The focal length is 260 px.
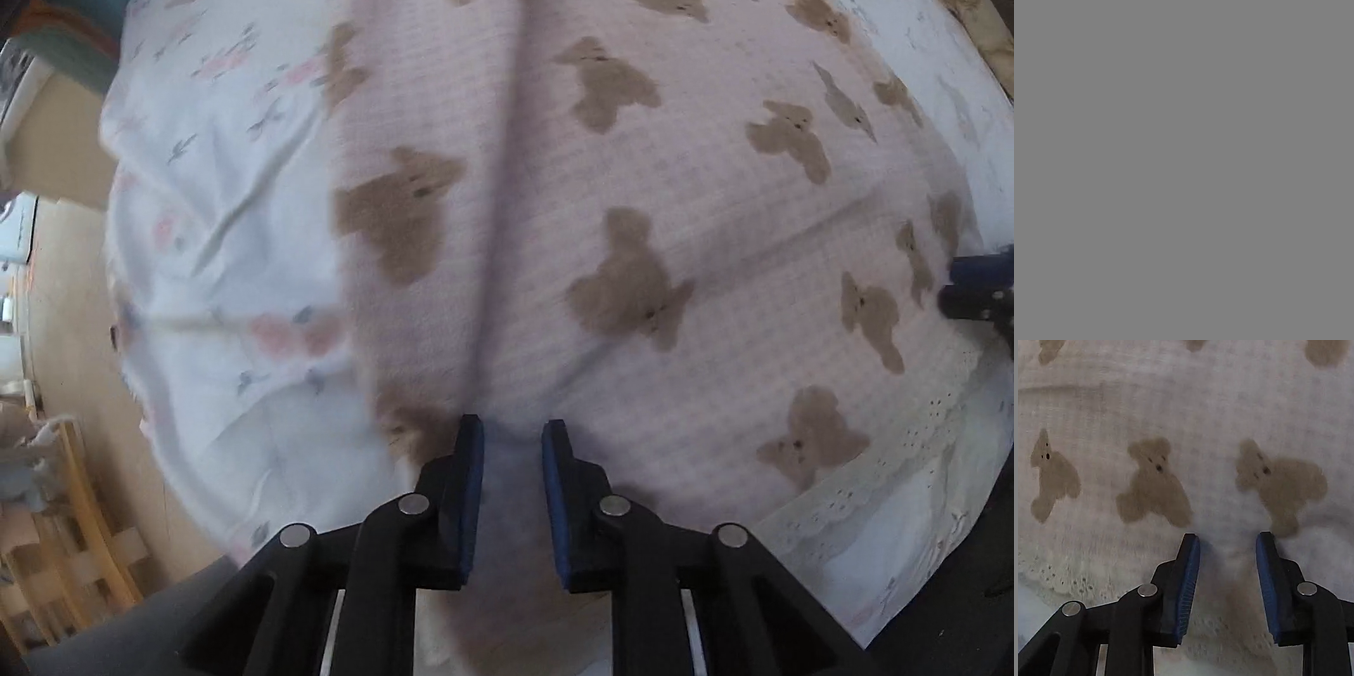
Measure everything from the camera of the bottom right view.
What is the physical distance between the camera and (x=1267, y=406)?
0.382ft

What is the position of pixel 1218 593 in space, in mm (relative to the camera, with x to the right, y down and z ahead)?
(17, 47, 135)

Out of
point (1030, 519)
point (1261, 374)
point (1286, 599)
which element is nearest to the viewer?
point (1286, 599)

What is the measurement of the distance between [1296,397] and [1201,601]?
120 mm

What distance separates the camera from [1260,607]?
5.13 inches

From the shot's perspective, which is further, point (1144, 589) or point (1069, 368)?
point (1069, 368)

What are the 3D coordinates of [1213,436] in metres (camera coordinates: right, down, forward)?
(0.013, -0.036, 0.125)

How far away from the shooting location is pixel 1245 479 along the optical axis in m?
0.125

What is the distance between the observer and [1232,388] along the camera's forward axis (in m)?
0.118

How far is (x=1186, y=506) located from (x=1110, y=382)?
0.082 meters

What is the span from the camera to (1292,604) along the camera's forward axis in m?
0.073

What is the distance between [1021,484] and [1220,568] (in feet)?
0.469

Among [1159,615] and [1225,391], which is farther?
[1225,391]

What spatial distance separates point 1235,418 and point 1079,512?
105 mm

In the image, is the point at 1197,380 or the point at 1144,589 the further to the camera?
the point at 1197,380

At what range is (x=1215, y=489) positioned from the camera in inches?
5.09

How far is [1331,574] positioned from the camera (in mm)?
122

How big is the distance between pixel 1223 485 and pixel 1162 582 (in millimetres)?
60

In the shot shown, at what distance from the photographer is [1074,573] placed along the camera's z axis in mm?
152

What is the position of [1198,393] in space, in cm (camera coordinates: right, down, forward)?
(0.5, -5.8, 12.2)

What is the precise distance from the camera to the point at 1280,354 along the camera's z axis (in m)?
0.110

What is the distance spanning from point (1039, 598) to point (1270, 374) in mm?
206

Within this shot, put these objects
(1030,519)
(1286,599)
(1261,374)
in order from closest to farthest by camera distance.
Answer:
(1286,599) < (1261,374) < (1030,519)
